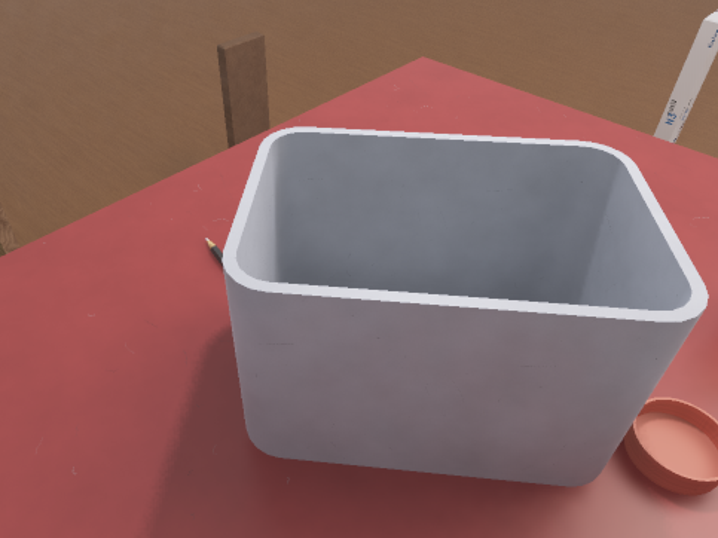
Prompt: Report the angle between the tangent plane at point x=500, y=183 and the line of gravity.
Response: 0 degrees.

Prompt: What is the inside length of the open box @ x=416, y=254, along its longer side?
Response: 0.228 m.

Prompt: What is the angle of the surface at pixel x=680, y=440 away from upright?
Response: 90 degrees.

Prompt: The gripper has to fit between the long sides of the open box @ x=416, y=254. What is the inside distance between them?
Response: 0.150 m.

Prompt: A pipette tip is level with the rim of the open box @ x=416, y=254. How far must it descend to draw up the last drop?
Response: 0.148 m.

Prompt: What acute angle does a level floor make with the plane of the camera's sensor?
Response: 48 degrees.

